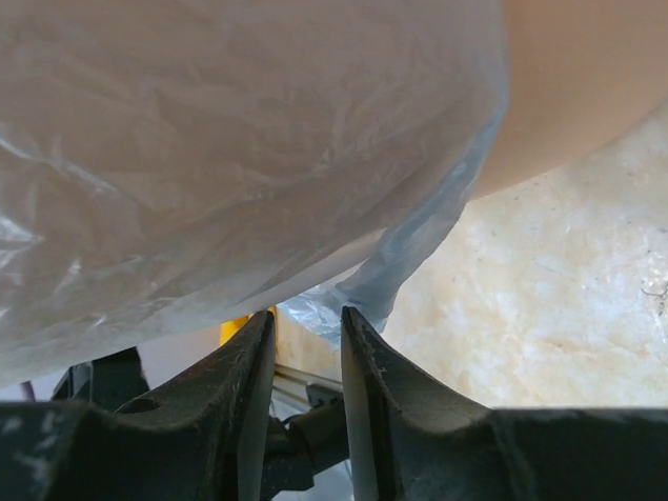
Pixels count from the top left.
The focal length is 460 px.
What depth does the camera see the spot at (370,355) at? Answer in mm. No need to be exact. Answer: Estimated at 101 millimetres.
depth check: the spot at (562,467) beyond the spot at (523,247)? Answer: no
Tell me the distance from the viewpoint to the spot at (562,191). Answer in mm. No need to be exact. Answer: Around 233 millimetres.
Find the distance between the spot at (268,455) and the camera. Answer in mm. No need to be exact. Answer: Around 438 millimetres.
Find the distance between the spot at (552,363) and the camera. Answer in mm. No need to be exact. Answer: I'd estimate 264 millimetres.
